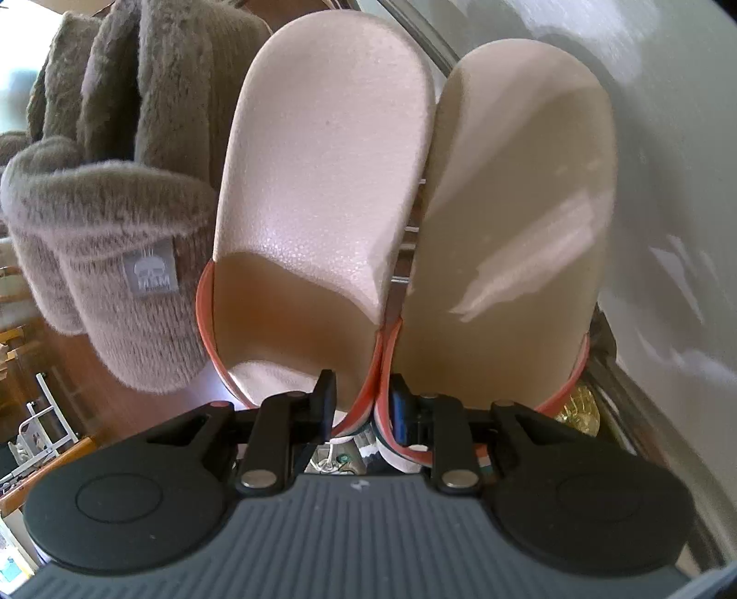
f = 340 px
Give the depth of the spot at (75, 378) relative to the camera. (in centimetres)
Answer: About 105.8 centimetres
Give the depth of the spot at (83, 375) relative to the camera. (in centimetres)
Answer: About 102.9 centimetres
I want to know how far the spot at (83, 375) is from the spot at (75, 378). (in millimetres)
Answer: About 101 millimetres
